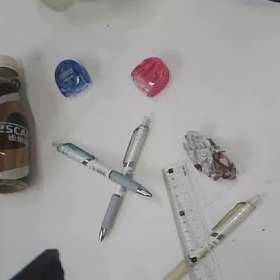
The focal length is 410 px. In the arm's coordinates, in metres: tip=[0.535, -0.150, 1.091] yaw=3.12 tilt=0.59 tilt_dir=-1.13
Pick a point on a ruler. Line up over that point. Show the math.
Ruler: pixel (192, 236)
Where the gripper would land: (251, 225)
Gap right in the image ~ -0.061 m
Gap up in the image ~ -0.011 m
Image right, in the arm's axes = (cos(yaw), sin(yaw)) = (cos(3.12), sin(3.12)) = (-1.000, 0.022)
Image up, in the arm's axes = (-sin(yaw), cos(yaw)) = (-0.022, -1.000)
Move = gap right * image right + gap up * image up = -0.061 * (-1.000, 0.022) + (-0.011) * (-0.022, -1.000) = (0.061, 0.010) m
New position = tip + move = (0.535, -0.150) + (0.061, 0.010) = (0.596, -0.140) m
Distance to move = sqrt(0.061**2 + 0.010**2) = 0.062 m
Lined up already (within 0.02 m)? 0.062 >= 0.02, so no
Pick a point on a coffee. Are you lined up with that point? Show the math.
Coffee: pixel (2, 134)
Where the gripper would land: (251, 225)
Gap right in the image ~ -0.270 m
Gap up in the image ~ 0.104 m
Image right, in the arm's axes = (cos(yaw), sin(yaw)) = (cos(3.12), sin(3.12)) = (-1.000, 0.022)
Image up, in the arm's axes = (-sin(yaw), cos(yaw)) = (-0.022, -1.000)
Move = gap right * image right + gap up * image up = -0.270 * (-1.000, 0.022) + 0.104 * (-0.022, -1.000) = (0.268, -0.110) m
New position = tip + move = (0.535, -0.150) + (0.268, -0.110) = (0.803, -0.260) m
Distance to move = sqrt(0.268**2 + (-0.110)**2) = 0.290 m
Lined up (within 0.02 m)? 0.290 >= 0.02, so no
